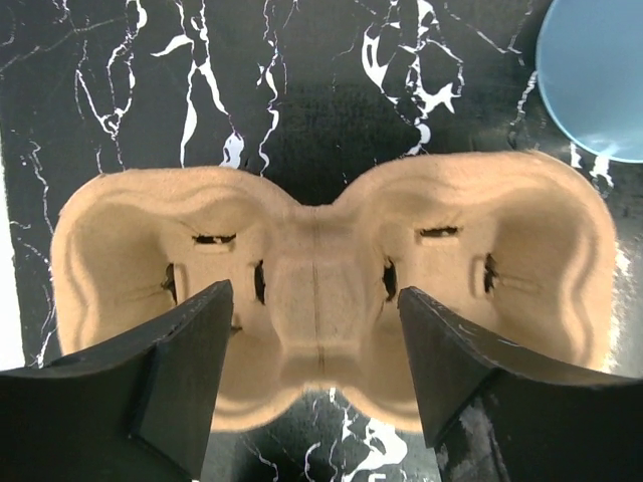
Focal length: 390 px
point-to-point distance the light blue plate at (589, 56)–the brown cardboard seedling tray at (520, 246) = 4.3 inches
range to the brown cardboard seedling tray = 6.3 inches
